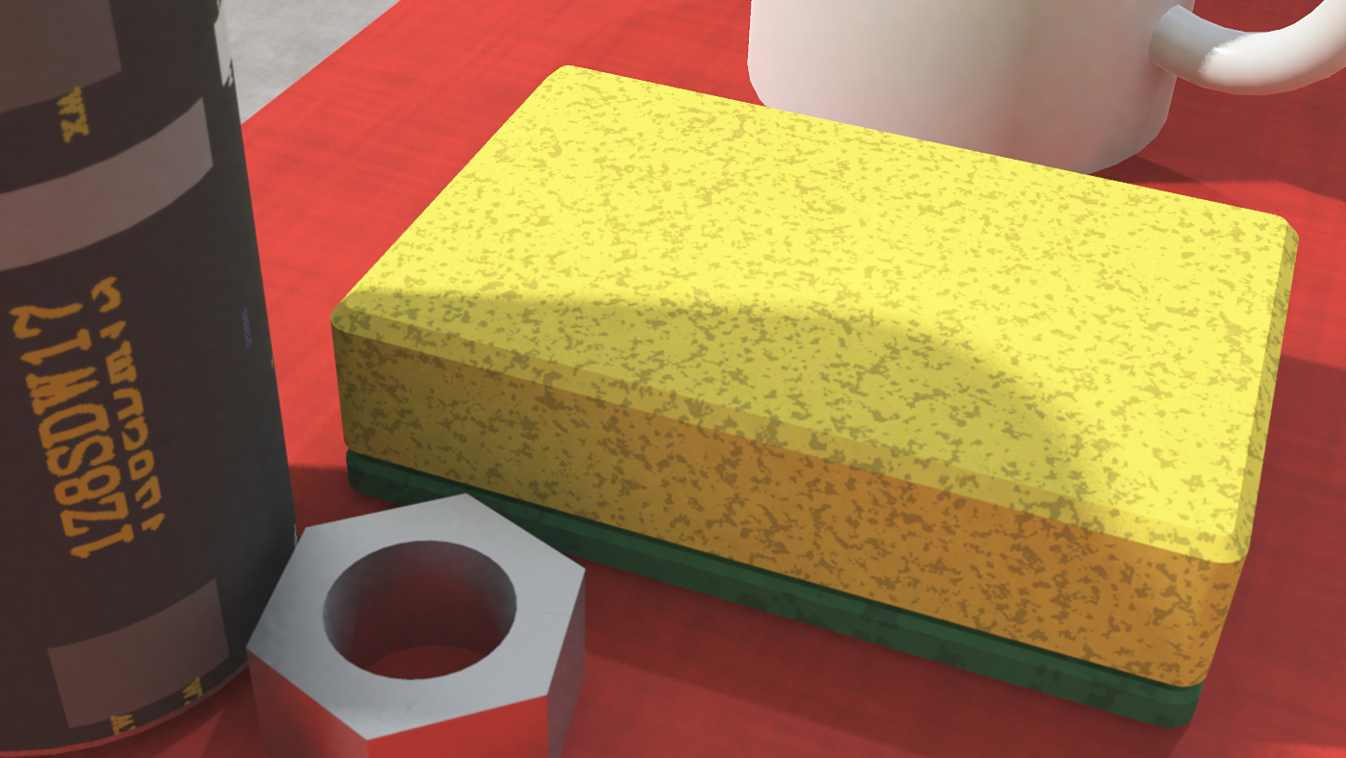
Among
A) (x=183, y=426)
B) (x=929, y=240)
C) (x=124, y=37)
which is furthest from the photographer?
(x=929, y=240)

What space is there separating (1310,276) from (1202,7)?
3.71 inches

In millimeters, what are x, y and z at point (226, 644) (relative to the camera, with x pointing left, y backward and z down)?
(49, -189, 29)

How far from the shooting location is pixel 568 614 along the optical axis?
0.184 meters

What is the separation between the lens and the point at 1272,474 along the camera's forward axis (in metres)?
0.232

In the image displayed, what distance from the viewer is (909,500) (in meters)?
0.190

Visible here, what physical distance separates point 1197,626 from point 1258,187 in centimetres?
12.8

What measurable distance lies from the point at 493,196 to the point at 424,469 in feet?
0.124

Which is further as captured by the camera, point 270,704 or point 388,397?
point 388,397

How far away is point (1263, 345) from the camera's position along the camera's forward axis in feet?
0.677

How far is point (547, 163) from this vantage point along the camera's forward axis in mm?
234

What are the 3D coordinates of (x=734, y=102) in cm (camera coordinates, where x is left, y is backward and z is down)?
(-0.9, -24.8, -4.0)

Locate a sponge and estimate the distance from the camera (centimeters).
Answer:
[838, 380], 19.8 centimeters

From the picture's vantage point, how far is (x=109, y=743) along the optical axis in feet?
0.624

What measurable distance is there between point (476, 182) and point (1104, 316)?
0.083 meters

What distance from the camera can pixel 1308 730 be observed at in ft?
0.647

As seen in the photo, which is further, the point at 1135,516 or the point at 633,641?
the point at 633,641

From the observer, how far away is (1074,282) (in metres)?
0.215
